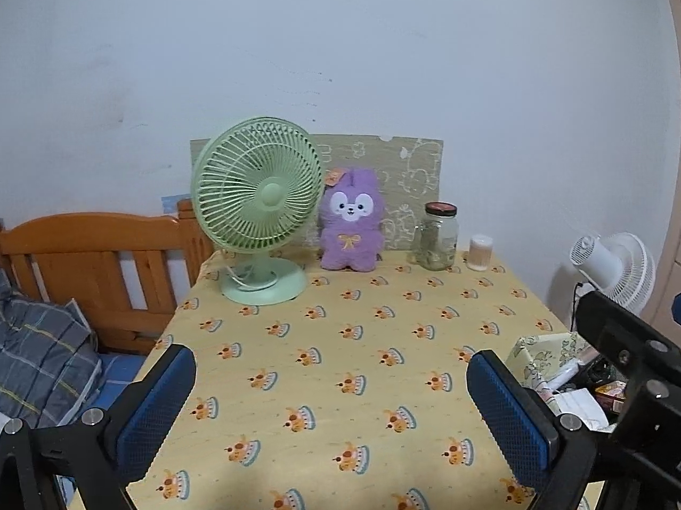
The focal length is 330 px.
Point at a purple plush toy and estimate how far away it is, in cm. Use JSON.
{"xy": [353, 205], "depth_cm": 68.3}
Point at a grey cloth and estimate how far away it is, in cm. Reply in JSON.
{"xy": [60, 353], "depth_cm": 62.3}
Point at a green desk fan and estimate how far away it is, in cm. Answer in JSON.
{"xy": [256, 175], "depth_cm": 45.5}
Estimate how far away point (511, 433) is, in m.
0.068
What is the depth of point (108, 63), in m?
0.590
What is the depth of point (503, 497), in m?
0.226
